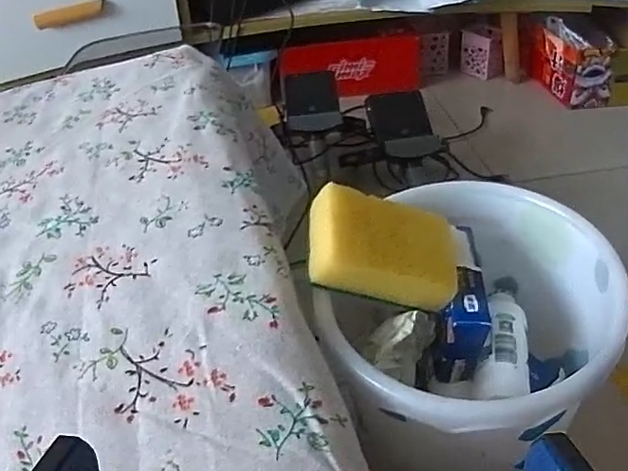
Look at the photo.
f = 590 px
Operator: What's the physical length of the yellow sponge? Report lengths in cm. Leave out the unit.
Robot: 9.0
Operator: Give me the range from the camera to the white bucket located at (443,461). Report lengths in cm. Leave out the unit.
Robot: 31.9
